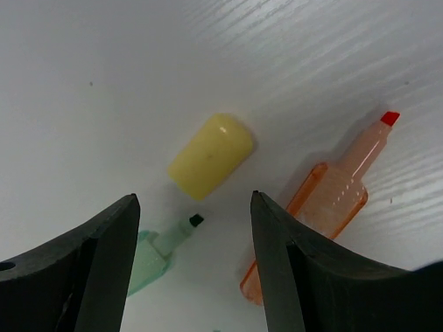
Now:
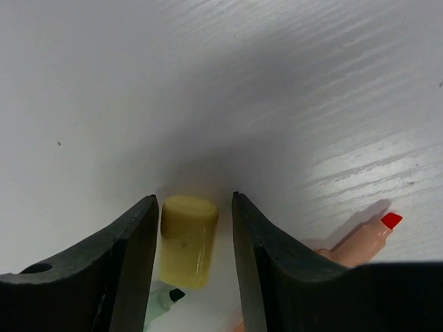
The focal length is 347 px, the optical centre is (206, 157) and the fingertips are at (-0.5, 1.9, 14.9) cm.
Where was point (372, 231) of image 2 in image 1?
[373, 131]
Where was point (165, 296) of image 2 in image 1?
[185, 223]
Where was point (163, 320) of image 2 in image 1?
[185, 246]
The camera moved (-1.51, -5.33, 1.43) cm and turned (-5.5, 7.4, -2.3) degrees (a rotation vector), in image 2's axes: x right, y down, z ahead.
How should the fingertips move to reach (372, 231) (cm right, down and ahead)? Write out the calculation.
Match in image 1: (373, 131)
Lens distortion: small
Without the rotation = (373, 131) rotated by (5.5, -7.4, 2.3) degrees = (324, 105)
Parallax in y = 105 − 231 = -126 px
Pixels from centre = 105 − 157 = -52 px
Depth = (focal length × move down − pixels from centre × move ahead) / parallax = (347 × (-5.33) − (-52) × 1.43) / (-126) = (-1849.51 − (-74.36)) / (-126) = -1775.15 / (-126) = 14.1 cm
Right of the camera = (x − centre x) × depth / focal length = (372 − 206) × 14.1 / 347 = 6.7 cm
Down from the camera = (y − centre y) × depth / focal length = (231 − 157) × 14.1 / 347 = 3.0 cm
From the fingertips = (right, down, depth) − fingertips = (6.7, 3.0, 14.1) − (-0.5, 1.9, 14.9) = (7.2, 1.1, -0.8) cm
Between the fingers? no
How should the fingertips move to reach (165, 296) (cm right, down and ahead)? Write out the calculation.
Match in image 1: (185, 223)
Lens distortion: small
Without the rotation = (185, 223) rotated by (5.5, -7.4, 2.3) degrees = (138, 188)
Parallax in y = 188 − 296 = -108 px
Pixels from centre = 188 − 157 = 31 px
Depth = (focal length × move down − pixels from centre × move ahead) / parallax = (347 × (-5.33) − 31 × 1.43) / (-108) = (-1849.51 − 44.33) / (-108) = -1893.84 / (-108) = 17.5 cm
Right of the camera = (x − centre x) × depth / focal length = (165 − 206) × 17.5 / 347 = -2.1 cm
Down from the camera = (y − centre y) × depth / focal length = (296 − 157) × 17.5 / 347 = 7.0 cm
From the fingertips = (right, down, depth) − fingertips = (-2.1, 7.0, 17.5) − (-0.5, 1.9, 14.9) = (-1.6, 5.1, 2.6) cm
Between the fingers? no
